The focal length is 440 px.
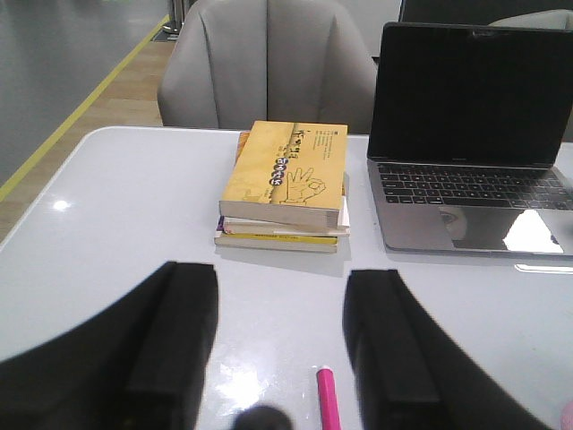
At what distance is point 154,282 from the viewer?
0.098 m

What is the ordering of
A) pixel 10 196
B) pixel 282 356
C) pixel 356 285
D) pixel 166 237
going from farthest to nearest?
pixel 10 196, pixel 166 237, pixel 282 356, pixel 356 285

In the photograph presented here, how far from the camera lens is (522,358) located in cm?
43.8

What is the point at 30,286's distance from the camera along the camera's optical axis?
1.616ft

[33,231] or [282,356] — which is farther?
[33,231]

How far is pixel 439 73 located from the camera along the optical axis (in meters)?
0.647

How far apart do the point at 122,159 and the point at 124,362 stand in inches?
26.57

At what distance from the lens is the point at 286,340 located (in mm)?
445

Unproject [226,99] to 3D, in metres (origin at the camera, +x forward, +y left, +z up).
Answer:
(1.012, 0.139, 0.219)

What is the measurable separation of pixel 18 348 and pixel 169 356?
17.39 inches

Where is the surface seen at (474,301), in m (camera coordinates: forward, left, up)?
(0.494, -0.209, -0.119)

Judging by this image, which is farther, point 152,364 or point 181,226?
point 181,226

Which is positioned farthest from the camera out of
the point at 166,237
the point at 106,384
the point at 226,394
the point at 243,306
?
the point at 166,237

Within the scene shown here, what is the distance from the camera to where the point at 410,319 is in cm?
9.1

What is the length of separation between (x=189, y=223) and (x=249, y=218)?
3.91 inches

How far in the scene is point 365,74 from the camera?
3.095 ft

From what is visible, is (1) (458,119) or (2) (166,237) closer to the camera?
(2) (166,237)

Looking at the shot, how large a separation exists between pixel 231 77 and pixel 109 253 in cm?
57.8

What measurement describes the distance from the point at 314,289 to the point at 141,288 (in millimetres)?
419

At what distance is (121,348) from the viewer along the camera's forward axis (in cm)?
7.4

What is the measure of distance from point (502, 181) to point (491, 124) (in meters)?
0.090

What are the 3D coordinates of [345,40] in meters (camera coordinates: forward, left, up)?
(0.966, -0.127, 0.338)

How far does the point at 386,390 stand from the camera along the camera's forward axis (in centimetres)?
7.2
